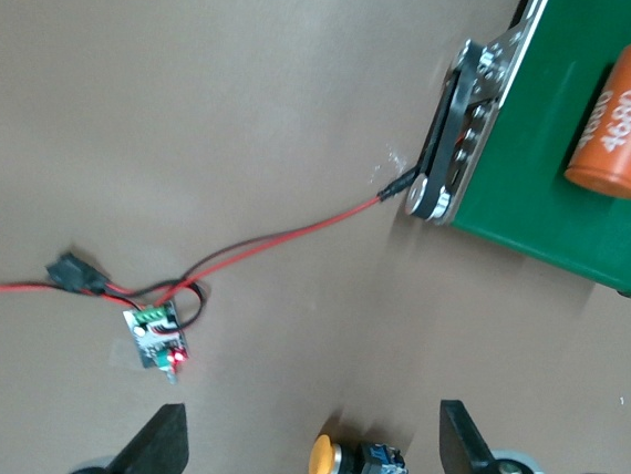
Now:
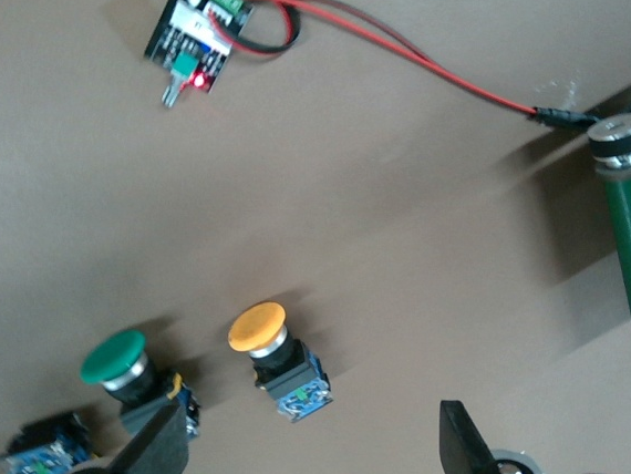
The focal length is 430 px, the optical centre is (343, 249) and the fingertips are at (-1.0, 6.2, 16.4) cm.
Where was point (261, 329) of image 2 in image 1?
[320, 462]
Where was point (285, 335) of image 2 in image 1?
[339, 453]
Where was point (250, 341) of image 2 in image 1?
out of view
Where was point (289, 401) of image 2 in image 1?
out of view
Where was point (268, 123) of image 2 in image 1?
[234, 343]
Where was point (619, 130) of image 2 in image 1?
[417, 197]
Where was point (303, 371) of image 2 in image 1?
[369, 468]
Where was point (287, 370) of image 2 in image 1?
[359, 473]
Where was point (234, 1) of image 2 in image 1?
[157, 312]
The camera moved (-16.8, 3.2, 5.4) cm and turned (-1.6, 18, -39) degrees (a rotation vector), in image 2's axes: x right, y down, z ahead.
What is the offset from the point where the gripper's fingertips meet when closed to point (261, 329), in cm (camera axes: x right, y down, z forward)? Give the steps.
Same point in image 1: (320, 462)
Lens distortion: small
Without the rotation = (320, 462) rotated by (1.6, -18, 39) degrees = (44, 357)
Parallax in x = 44 - 261 = -217 px
Pixels from centre = 44 - 343 = -299 px
Depth = (focal length · move right - pixels from centre · move ahead) / parallax = (430 · (-16.8) - (-299) · 5.4) / (-217) = (-7224 - (-1614.6)) / (-217) = -5609.4 / (-217) = 25.8 cm
Right of the camera = (x - centre x) · depth / focal length = (261 - 343) · 25.8 / 430 = -4.9 cm
Down from the camera = (y - centre y) · depth / focal length = (329 - 249) · 25.8 / 430 = 4.8 cm
From the fingertips = (right, down, depth) - fingertips = (-4.9, 4.8, 25.8) - (-1.0, 6.2, 16.4) = (-3.9, -1.4, 9.4) cm
Between the fingers? no
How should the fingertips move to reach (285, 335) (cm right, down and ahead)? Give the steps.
Same point in image 1: (339, 453)
Lens distortion: small
Without the rotation = (339, 453) rotated by (1.6, -18, 39) degrees = (71, 360)
Parallax in x = 71 - 285 = -214 px
Pixels from centre = 71 - 343 = -272 px
Depth = (focal length · move right - pixels from centre · move ahead) / parallax = (430 · (-16.8) - (-272) · 5.4) / (-214) = (-7224 - (-1468.8)) / (-214) = -5755.2 / (-214) = 26.9 cm
Right of the camera = (x - centre x) · depth / focal length = (285 - 343) · 26.9 / 430 = -3.6 cm
Down from the camera = (y - centre y) · depth / focal length = (335 - 249) · 26.9 / 430 = 5.4 cm
From the fingertips = (right, down, depth) - fingertips = (-3.6, 5.4, 26.9) - (-1.0, 6.2, 16.4) = (-2.6, -0.8, 10.5) cm
Between the fingers? no
